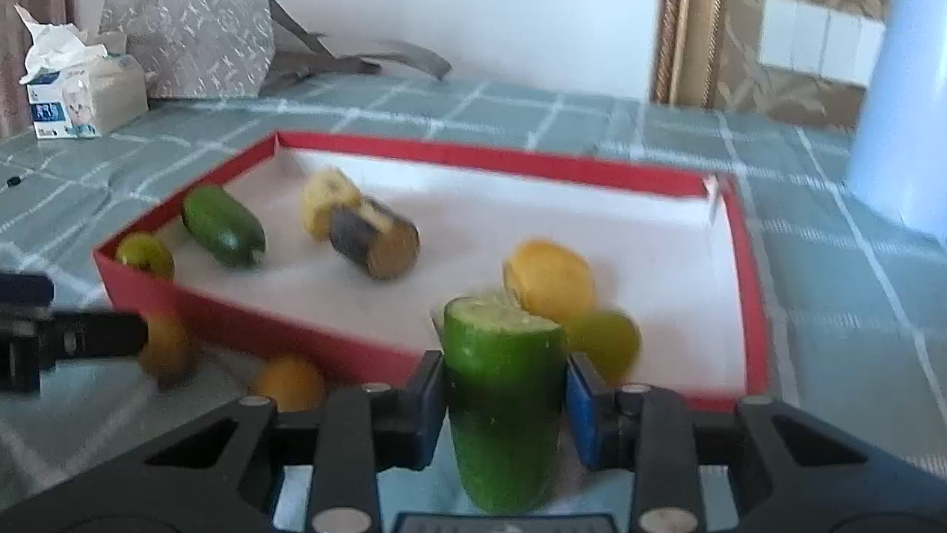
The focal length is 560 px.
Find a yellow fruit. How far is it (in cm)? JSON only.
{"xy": [548, 275], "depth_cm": 25.1}
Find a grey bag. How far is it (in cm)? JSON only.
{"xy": [199, 45], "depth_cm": 55.3}
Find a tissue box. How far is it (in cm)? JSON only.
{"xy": [96, 96], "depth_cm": 46.3}
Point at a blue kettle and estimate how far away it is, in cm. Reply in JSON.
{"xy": [934, 157], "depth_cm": 34.2}
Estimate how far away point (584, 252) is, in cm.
30.9
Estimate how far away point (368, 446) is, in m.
0.075
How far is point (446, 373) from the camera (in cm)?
12.8
